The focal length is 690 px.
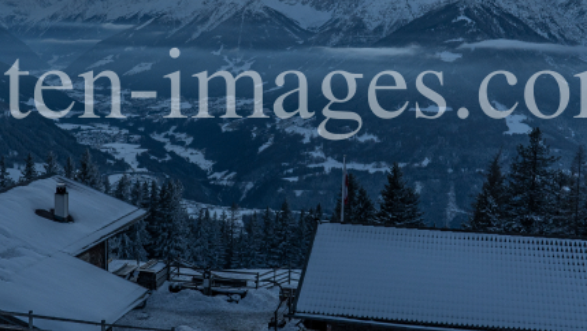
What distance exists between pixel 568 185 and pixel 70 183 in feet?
114

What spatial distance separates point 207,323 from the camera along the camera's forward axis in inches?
1142

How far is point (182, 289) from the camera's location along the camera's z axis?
34.3 metres

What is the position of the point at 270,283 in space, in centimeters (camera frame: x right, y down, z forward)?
(-139, 649, 3929)

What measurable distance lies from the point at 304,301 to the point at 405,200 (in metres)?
32.9

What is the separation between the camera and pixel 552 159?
4967 centimetres

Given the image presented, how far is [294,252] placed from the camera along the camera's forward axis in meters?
78.5

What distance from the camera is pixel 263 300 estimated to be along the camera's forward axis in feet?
113

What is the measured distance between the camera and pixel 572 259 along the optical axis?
24.5 metres

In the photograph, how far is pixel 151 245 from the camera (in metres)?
76.0

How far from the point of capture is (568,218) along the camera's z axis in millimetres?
49151

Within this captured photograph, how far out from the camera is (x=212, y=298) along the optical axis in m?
33.4

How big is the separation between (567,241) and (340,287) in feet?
27.8

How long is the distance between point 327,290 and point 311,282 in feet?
2.15

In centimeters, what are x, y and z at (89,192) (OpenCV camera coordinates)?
(-1110, 142, 3712)

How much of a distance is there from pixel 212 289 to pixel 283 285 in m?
7.00

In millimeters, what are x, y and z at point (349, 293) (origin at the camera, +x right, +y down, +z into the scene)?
(1752, 4075, 23037)

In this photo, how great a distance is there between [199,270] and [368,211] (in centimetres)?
2539
